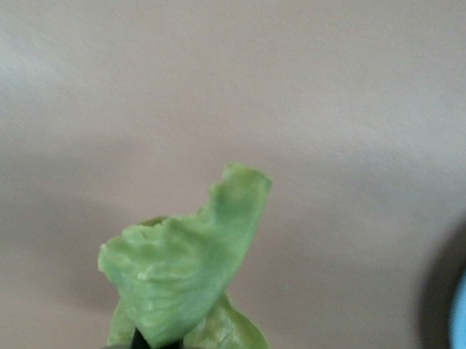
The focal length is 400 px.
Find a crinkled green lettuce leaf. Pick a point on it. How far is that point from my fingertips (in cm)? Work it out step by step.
Where the fingertips would meet: at (161, 342), depth ≈ 16.4 cm
Crinkled green lettuce leaf: at (170, 267), depth ≈ 13.1 cm
Ahead = object depth - fingertip depth = 13.1 - 16.4 = -3.3 cm
Right of the fingertips ≈ 0.5 cm
Down from the fingertips ≈ -3.8 cm
Distance = sqrt(ahead^2 + right^2 + down^2) = sqrt((-3.3)^2 + 0.5^2 + (-3.8)^2) = 5.1 cm
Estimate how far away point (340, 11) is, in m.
0.260
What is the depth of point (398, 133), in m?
0.275
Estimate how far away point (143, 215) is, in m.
0.286
